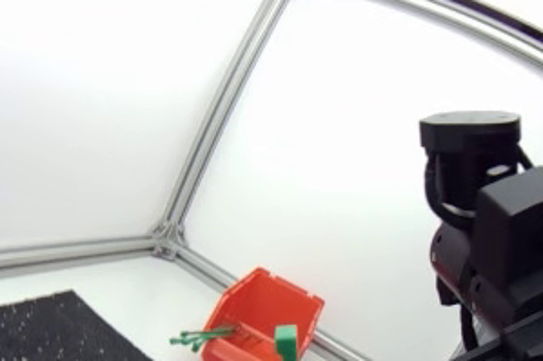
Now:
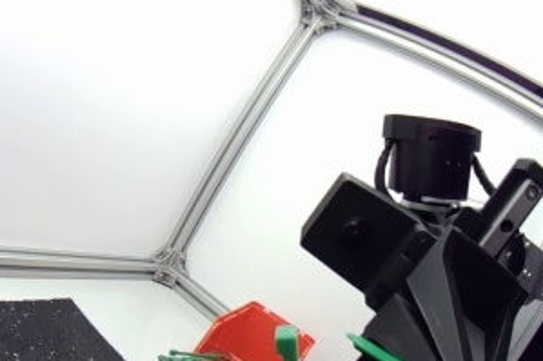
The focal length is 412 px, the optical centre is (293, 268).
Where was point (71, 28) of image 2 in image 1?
[38, 14]
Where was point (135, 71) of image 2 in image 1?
[110, 49]
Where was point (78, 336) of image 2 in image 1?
[85, 328]
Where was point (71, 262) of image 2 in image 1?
[68, 251]
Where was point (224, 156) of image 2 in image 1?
[211, 123]
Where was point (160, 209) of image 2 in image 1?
[152, 184]
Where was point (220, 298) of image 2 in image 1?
[224, 266]
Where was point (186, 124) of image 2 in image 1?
[168, 95]
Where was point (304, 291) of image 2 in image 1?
[307, 251]
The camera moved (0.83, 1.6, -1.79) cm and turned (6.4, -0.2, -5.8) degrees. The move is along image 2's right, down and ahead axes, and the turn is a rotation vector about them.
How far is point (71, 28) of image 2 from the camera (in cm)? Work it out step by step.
Same point in image 1: (38, 14)
Lens distortion: too large to triangulate
Depth ≈ 46.6 cm
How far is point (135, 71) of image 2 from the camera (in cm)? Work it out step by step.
Same point in image 1: (110, 49)
Lens distortion: too large to triangulate
Depth ≈ 62.0 cm
